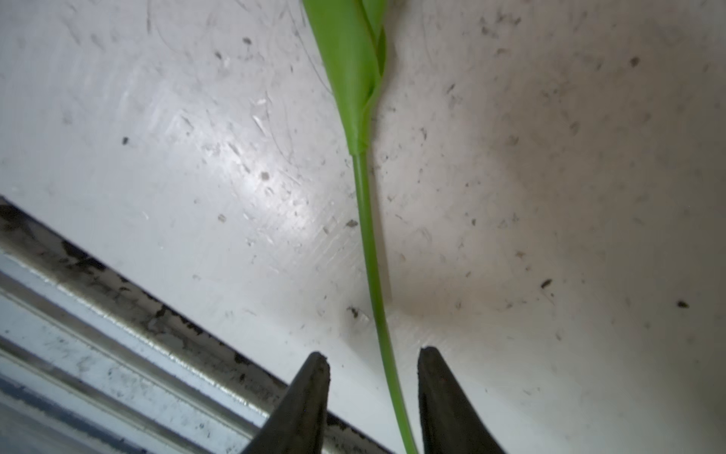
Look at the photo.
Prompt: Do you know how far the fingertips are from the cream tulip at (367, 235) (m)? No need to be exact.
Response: About 0.05 m.

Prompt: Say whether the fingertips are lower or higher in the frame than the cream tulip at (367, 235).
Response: Lower.

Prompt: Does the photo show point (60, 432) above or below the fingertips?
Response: Below.

